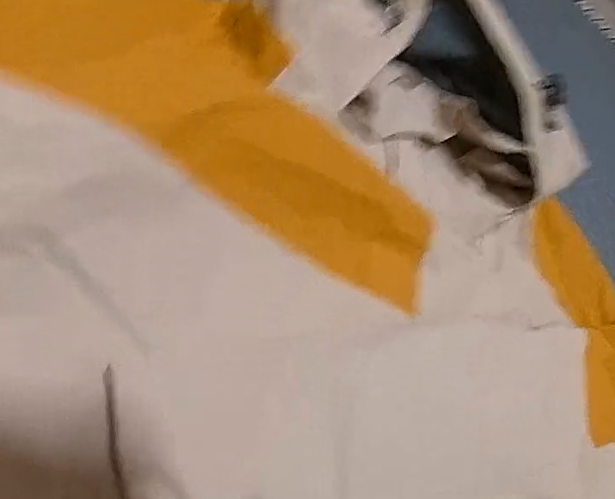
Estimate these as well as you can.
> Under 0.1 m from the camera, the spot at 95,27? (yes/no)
No
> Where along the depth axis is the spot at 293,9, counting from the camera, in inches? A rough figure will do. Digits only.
11
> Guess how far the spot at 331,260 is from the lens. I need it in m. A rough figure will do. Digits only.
0.26
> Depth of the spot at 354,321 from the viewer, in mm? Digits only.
252
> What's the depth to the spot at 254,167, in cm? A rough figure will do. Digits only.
24
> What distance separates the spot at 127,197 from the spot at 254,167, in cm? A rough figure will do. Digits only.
6
